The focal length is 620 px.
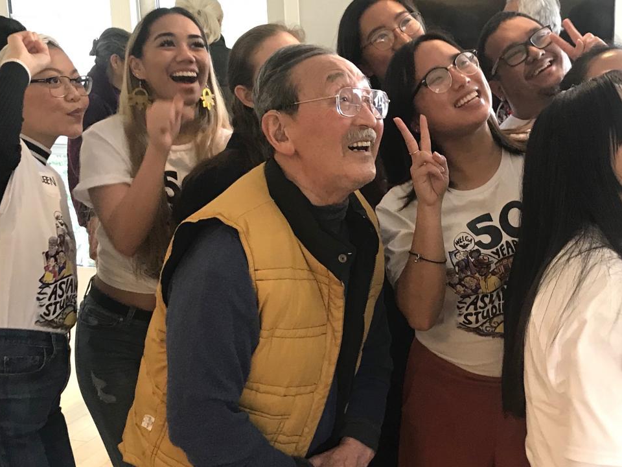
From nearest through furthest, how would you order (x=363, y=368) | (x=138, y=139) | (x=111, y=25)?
(x=363, y=368) < (x=138, y=139) < (x=111, y=25)

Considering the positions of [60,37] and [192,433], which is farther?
[60,37]

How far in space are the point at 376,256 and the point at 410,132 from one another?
398 millimetres

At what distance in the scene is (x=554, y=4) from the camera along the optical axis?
237cm

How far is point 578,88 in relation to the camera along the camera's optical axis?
1152 millimetres

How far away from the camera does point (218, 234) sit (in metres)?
1.13

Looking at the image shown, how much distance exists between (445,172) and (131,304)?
915 millimetres

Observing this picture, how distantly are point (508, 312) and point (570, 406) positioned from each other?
0.29 meters

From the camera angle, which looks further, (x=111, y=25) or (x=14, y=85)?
(x=111, y=25)

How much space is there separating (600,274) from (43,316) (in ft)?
4.38

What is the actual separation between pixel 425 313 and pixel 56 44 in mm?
1341

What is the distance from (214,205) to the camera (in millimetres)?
1161

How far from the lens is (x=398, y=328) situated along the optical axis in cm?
171

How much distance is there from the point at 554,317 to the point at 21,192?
1307 millimetres

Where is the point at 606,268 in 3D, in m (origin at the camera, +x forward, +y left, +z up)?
(0.98, -0.47, -0.06)

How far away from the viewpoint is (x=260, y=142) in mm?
1532

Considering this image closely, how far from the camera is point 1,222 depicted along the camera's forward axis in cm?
158

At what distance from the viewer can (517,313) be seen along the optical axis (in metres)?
1.16

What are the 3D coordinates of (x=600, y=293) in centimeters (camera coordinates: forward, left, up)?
(94, -45, -9)

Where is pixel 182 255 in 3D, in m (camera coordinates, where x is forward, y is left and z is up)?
(1.16, 0.24, -0.04)

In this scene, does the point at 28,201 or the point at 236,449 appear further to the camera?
the point at 28,201

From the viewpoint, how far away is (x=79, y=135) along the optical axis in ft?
6.10

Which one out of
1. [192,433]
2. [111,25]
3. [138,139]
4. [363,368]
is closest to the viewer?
[192,433]
